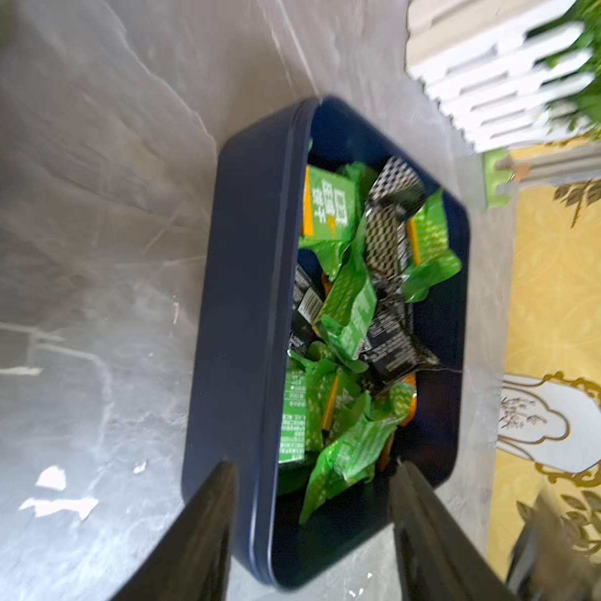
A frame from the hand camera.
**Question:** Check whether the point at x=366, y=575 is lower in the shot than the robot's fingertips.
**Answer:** yes

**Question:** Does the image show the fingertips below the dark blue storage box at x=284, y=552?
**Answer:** no

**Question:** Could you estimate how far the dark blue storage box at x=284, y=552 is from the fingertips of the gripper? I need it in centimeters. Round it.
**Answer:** 7cm

